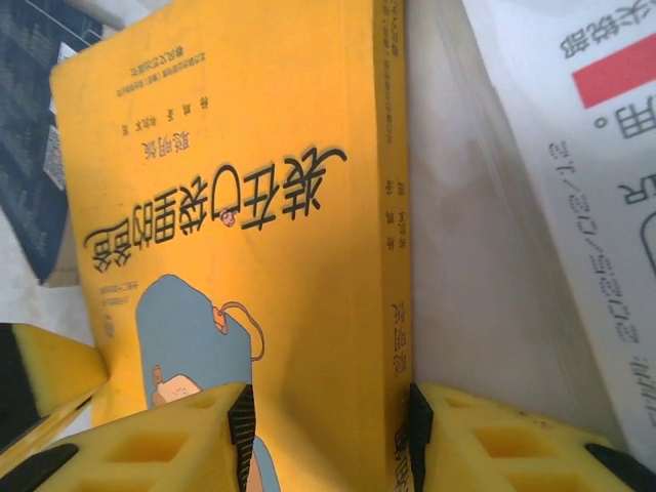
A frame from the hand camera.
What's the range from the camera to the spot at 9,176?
24.2 centimeters
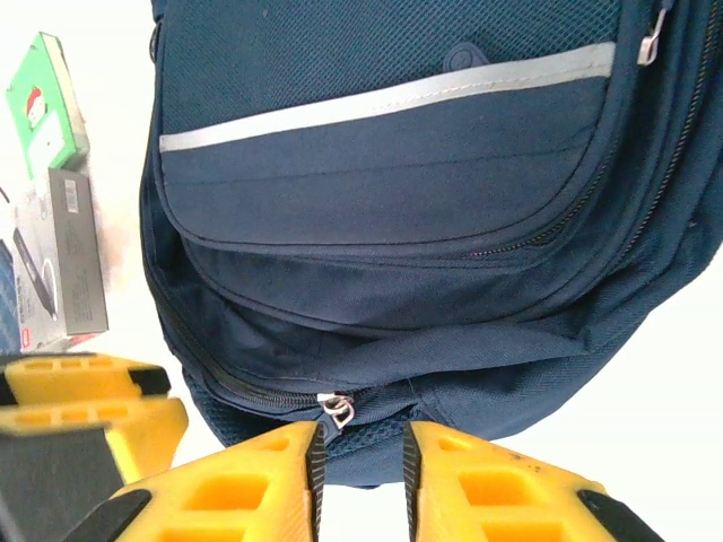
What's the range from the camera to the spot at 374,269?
18.5 centimeters
